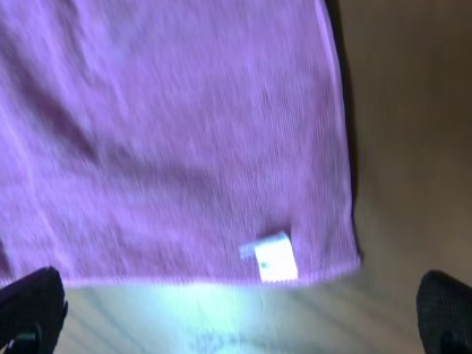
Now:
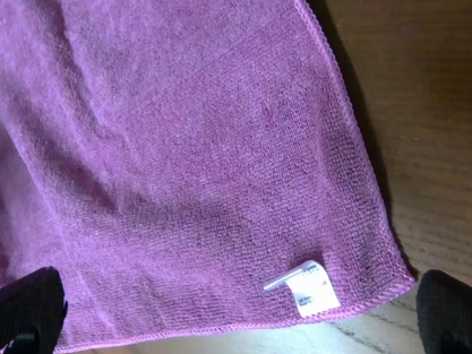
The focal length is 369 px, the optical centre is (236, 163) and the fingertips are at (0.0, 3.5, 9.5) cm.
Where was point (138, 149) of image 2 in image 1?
[128, 103]
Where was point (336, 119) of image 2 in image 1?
[329, 118]
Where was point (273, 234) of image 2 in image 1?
[251, 205]
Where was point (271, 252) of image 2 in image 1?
[246, 220]
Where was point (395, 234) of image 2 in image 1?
[353, 222]
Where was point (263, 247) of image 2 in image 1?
[240, 215]
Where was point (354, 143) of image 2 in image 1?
[340, 142]
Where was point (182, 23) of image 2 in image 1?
out of view
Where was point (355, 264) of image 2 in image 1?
[319, 241]
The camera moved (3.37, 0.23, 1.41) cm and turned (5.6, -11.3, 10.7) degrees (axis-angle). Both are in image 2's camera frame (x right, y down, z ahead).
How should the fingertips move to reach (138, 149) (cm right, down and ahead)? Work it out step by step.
In image 1: (128, 103)
Lens distortion: small
Corrected for the turn = (128, 103) rotated by (-5.6, 11.3, -10.7) degrees = (198, 154)
Parallax in x = 198 - 138 = 60 px
Pixels from centre = 198 - 236 = -38 px
Depth = (focal length * move right - pixels from centre * move ahead) / parallax = (369 * 3.37 - (-38) * 1.41) / 60 = (1243.53 - (-53.58)) / 60 = 1297.11 / 60 = 21.6 cm
Right of the camera = (x - centre x) * depth / focal length = (138 - 236) * 21.6 / 369 = -5.7 cm
Down from the camera = (y - centre y) * depth / focal length = (149 - 163) * 21.6 / 369 = -0.8 cm
Offset = (right, down, depth) - fingertips = (-5.7, -0.8, 21.6) - (0.0, 3.5, 9.5) = (-5.7, -4.3, 12.1) cm
Would closing now pinch that exact spot? no
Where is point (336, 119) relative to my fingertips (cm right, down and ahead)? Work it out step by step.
In image 1: (329, 118)
Lens distortion: small
Corrected for the turn = (329, 118) rotated by (-5.6, 11.3, -10.7) degrees = (402, 128)
Parallax in x = 402 - 336 = 66 px
Pixels from centre = 402 - 236 = 166 px
Depth = (focal length * move right - pixels from centre * move ahead) / parallax = (369 * 3.37 - 166 * 1.41) / 66 = (1243.53 - 234.06) / 66 = 1009.47 / 66 = 15.3 cm
Right of the camera = (x - centre x) * depth / focal length = (336 - 236) * 15.3 / 369 = 4.1 cm
Down from the camera = (y - centre y) * depth / focal length = (119 - 163) * 15.3 / 369 = -1.8 cm
Offset = (right, down, depth) - fingertips = (4.1, -1.8, 15.3) - (0.0, 3.5, 9.5) = (4.1, -5.3, 5.8) cm
Would closing now pinch that exact spot? no
